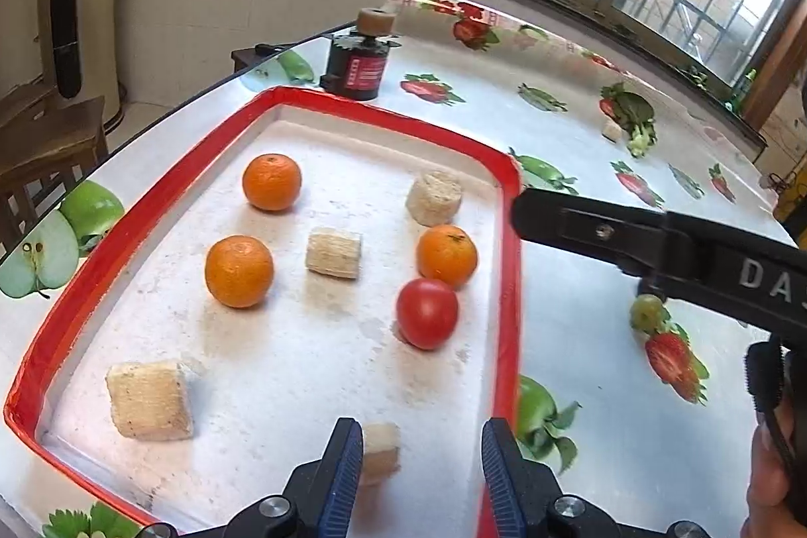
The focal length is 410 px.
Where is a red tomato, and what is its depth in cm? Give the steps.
Pixel: (427, 314)
Edges: (419, 349), (432, 280)
Size in pixels = √((432 - 419)² + (349 - 280)²) = 70 px
Physical size ≈ 3.4 cm
Depth = focal length · physical size / size in pixels = 410 · 3.4 / 70 = 19.9 cm
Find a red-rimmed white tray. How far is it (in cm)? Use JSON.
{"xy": [511, 314], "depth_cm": 20.6}
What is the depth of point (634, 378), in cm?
23.9
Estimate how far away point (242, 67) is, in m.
0.94
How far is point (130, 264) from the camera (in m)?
0.17
